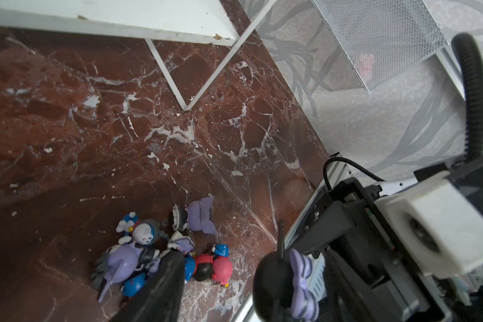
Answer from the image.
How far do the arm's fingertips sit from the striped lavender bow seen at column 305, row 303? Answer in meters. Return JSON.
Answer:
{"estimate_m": 0.035}
